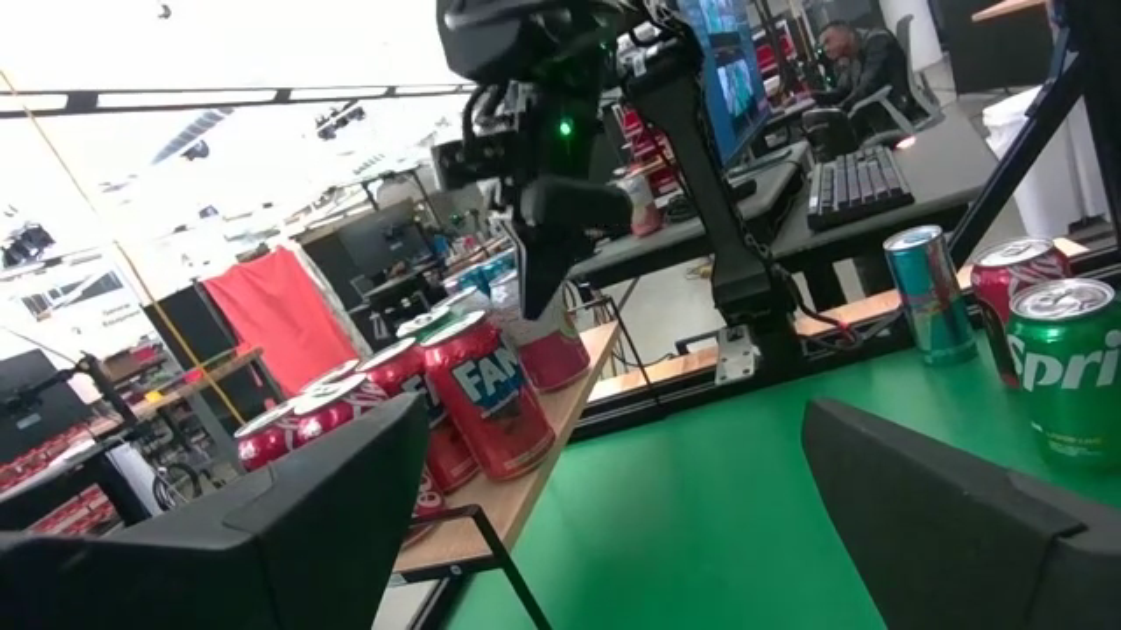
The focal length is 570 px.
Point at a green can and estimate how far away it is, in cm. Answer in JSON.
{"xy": [1064, 324], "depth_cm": 35.6}
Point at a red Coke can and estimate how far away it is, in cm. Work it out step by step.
Location: (394, 368)
Edges: (383, 351), (471, 477)
Span in the image = √((471 − 383)² + (477 − 351)²) = 154 px
Actual span ≈ 12.3 cm
Distance from the camera = focal length × actual span ÷ span in the image = 570 × 12.3 ÷ 154 = 45.5 cm
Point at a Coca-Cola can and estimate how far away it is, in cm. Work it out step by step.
Location: (328, 405)
Edges: (297, 422), (372, 384)
Span in the image = √((372 − 297)² + (422 − 384)²) = 84 px
Actual span ≈ 5.5 cm
Distance from the camera = focal length × actual span ÷ span in the image = 570 × 5.5 ÷ 84 = 37.3 cm
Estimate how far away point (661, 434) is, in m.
0.71
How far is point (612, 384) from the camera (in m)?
0.86
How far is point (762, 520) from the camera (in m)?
0.49
